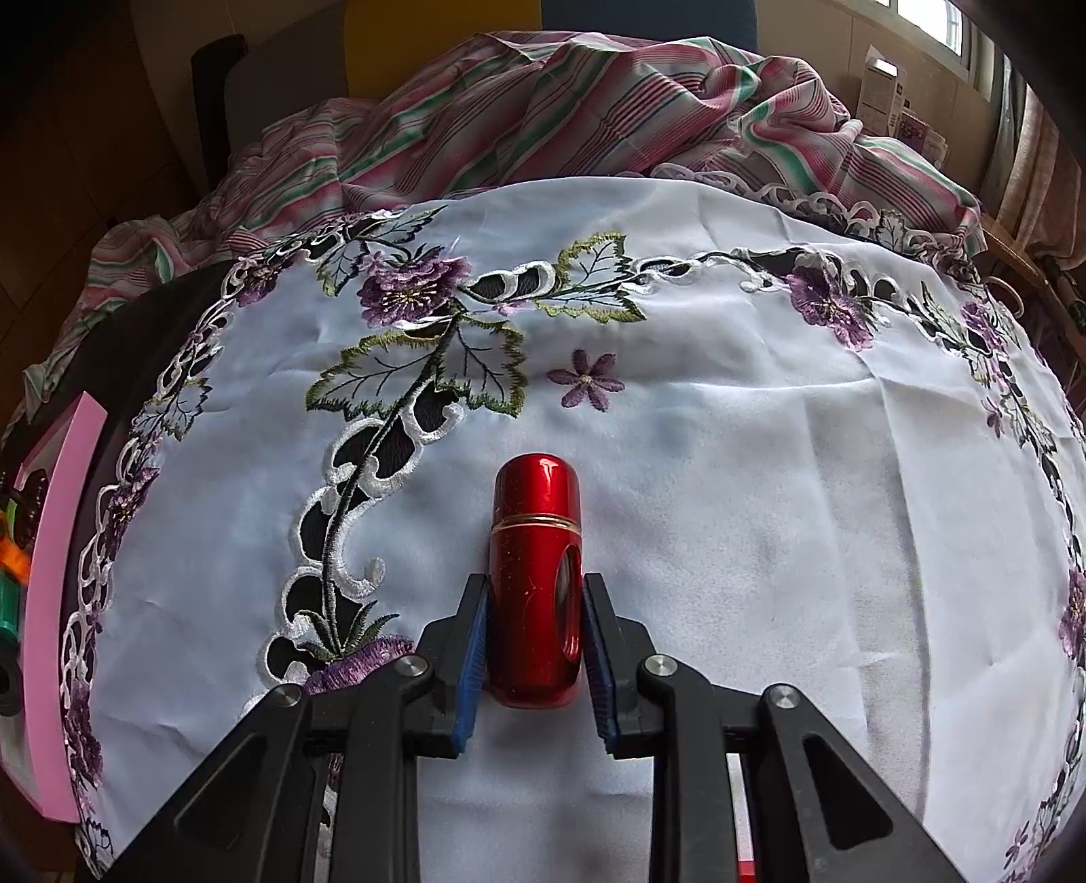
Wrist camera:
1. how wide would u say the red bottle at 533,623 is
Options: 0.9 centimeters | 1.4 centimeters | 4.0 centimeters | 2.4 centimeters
2.4 centimeters
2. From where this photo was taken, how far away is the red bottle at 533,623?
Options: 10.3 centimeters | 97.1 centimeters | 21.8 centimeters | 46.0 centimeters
10.3 centimeters
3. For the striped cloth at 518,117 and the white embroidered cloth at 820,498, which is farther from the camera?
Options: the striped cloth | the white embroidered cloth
the striped cloth
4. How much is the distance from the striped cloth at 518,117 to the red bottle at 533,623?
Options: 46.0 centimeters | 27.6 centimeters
46.0 centimeters
